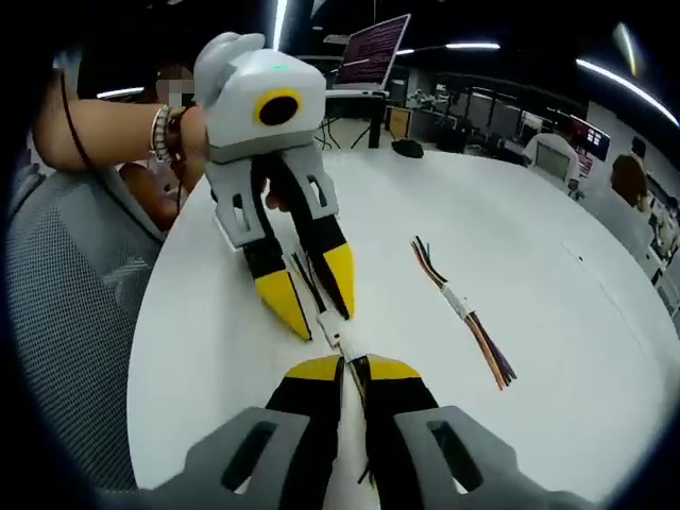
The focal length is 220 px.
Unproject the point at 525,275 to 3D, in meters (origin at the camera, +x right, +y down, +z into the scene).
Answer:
(0.201, 0.020, 0.195)

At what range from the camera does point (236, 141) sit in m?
0.109

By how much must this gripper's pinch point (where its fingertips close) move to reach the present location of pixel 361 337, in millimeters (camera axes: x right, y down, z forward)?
(-2, -2, 18)

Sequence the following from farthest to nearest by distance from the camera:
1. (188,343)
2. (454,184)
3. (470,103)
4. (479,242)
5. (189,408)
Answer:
1. (470,103)
2. (454,184)
3. (479,242)
4. (188,343)
5. (189,408)

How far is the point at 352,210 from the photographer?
27.2 centimetres

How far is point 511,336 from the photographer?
0.461 feet

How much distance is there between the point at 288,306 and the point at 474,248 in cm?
20.8

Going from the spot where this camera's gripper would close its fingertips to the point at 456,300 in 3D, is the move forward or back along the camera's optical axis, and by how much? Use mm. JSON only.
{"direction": "forward", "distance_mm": 34}

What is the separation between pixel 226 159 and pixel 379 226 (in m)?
0.173

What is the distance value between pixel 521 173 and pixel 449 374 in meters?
0.829

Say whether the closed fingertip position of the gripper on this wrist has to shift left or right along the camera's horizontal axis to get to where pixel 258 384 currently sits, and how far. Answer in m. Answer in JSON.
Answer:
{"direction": "left", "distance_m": 0.066}

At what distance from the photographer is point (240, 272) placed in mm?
185

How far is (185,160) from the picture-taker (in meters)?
0.145

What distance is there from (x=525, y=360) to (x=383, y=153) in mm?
511

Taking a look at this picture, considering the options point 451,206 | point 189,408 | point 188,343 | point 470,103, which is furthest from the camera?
point 470,103

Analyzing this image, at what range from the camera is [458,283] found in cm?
18.6

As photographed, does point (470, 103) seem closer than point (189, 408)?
No

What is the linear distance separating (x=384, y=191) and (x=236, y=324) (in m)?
0.267

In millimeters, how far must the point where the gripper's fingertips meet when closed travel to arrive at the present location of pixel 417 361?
36

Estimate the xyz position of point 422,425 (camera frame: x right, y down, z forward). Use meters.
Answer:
(0.022, 0.050, 0.050)

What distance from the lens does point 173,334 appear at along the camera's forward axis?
130mm

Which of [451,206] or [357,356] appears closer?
[357,356]

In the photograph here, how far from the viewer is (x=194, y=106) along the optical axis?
0.125m

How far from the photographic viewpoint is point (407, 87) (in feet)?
12.559

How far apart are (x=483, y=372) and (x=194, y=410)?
19.4 centimetres

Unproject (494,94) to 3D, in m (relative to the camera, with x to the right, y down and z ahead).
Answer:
(3.169, -3.549, 3.066)

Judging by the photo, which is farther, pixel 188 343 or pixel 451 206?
pixel 451 206
